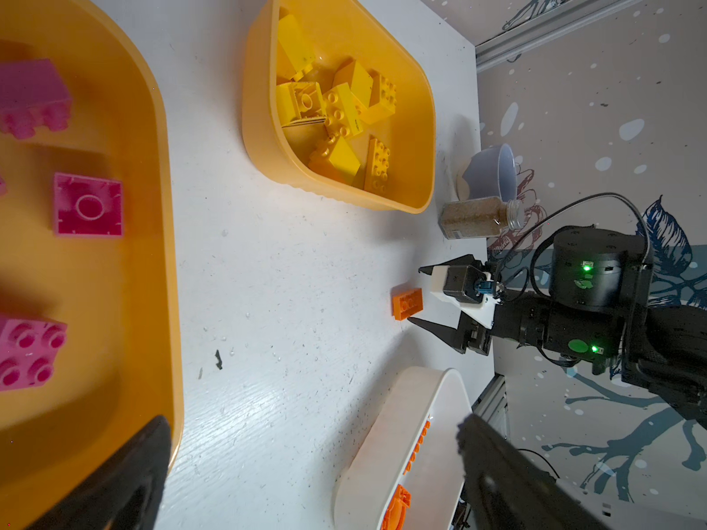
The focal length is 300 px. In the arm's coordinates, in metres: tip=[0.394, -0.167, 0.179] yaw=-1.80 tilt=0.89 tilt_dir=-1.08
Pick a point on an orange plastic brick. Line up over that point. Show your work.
Orange plastic brick: pixel (408, 300)
Where the gripper would land: (155, 348)
Error right in the image ≈ 0.329 m
Error up in the image ≈ 0.018 m
Image right, in the arm's axes = (cos(yaw), sin(yaw)) = (cos(-1.80), sin(-1.80)) = (-0.227, -0.974)
Image up, in the arm's axes = (-sin(yaw), cos(yaw)) = (0.974, -0.227)
Move = error right × image right + error up × image up = 0.329 × (-0.227, -0.974) + 0.018 × (0.974, -0.227) = (-0.057, -0.325) m
Goal = tip + move = (0.394, -0.167) + (-0.057, -0.325) = (0.337, -0.492) m
Length of the move = √((-0.057)² + (-0.325)²) = 0.330 m
Lined up to begin with (within 0.02 m)? 0.330 ≥ 0.02, so no
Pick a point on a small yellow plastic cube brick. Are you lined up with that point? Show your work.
Small yellow plastic cube brick: pixel (335, 162)
Where the gripper would land: (155, 348)
Error right in the image ≈ 0.146 m
Error up in the image ≈ 0.153 m
Image right, in the arm's axes = (cos(yaw), sin(yaw)) = (cos(-1.80), sin(-1.80)) = (-0.227, -0.974)
Image up, in the arm's axes = (-sin(yaw), cos(yaw)) = (0.974, -0.227)
Move = error right × image right + error up × image up = 0.146 × (-0.227, -0.974) + 0.153 × (0.974, -0.227) = (0.116, -0.177) m
Goal = tip + move = (0.394, -0.167) + (0.116, -0.177) = (0.510, -0.344) m
Length of the move = √(0.116² + (-0.177)²) = 0.212 m
Lined up (within 0.02 m)? 0.212 ≥ 0.02, so no
